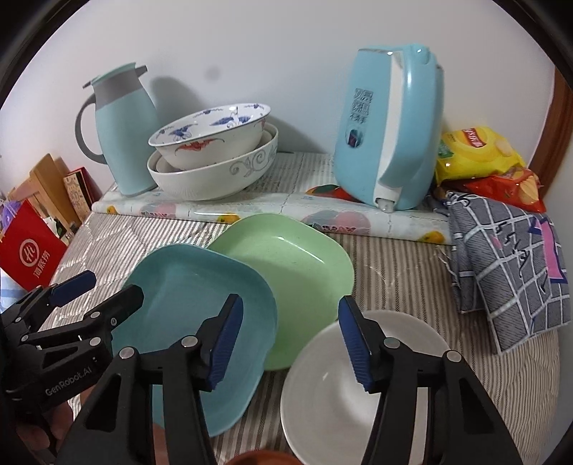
Tell me which of the spot at pixel column 244, row 276 and the spot at pixel column 220, row 229 is more distant from the lens. The spot at pixel column 220, row 229.
For this image, is the camera closer to the spot at pixel column 440, row 351 or not, when compared with the spot at pixel column 481, row 249? Answer yes or no. Yes.
Can you tell how far the spot at pixel column 130, row 253 is from the camera? 25.1 cm.
how far between the spot at pixel column 130, row 253 and the spot at pixel column 440, row 351 36.4 cm.
